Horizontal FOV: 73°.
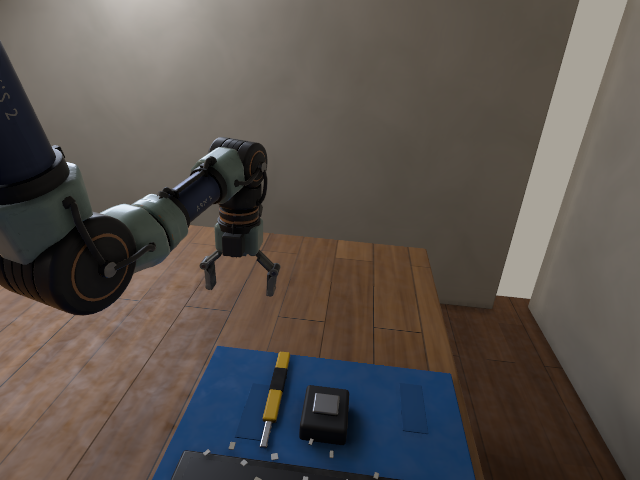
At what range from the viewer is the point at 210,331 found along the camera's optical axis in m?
1.107

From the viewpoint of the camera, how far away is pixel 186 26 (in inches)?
82.37

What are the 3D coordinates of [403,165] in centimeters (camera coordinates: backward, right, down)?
(-227.2, 43.7, -39.0)

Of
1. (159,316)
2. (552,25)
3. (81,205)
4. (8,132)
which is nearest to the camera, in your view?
(8,132)

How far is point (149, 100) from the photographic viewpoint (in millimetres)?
2266

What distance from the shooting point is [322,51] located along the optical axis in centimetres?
207.6

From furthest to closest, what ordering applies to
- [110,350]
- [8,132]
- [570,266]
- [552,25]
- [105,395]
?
[570,266], [552,25], [110,350], [105,395], [8,132]

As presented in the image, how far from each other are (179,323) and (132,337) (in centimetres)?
11.6

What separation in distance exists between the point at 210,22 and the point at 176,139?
2.028 feet

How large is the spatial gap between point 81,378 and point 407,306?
84.2 cm

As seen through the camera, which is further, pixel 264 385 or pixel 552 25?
pixel 552 25

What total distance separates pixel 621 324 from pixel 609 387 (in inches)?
10.54

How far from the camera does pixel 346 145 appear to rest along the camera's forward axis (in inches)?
88.93

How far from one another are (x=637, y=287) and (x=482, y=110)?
1.022 metres

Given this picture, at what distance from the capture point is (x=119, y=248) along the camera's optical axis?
0.421m

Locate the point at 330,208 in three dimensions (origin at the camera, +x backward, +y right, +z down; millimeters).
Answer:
(-2421, 59, -176)

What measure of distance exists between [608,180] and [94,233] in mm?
2148

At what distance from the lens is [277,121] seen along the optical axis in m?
2.243

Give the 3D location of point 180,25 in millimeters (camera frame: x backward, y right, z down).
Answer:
(-2093, -673, -1035)

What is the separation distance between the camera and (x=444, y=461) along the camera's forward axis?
80.0 centimetres

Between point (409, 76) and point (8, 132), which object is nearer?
point (8, 132)

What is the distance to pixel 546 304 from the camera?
2395 mm
